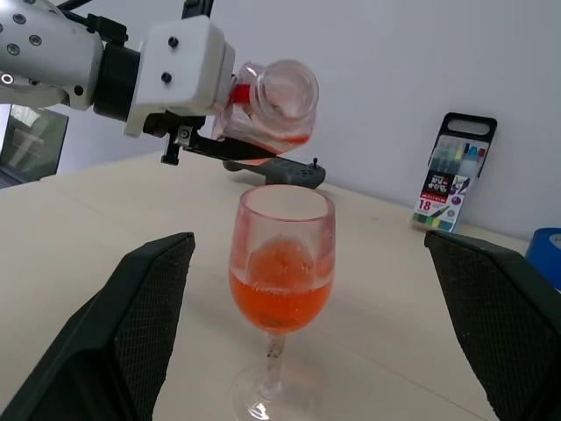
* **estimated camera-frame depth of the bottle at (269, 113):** 208 millimeters
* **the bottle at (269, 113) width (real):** 55 millimeters
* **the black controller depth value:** 644 millimeters
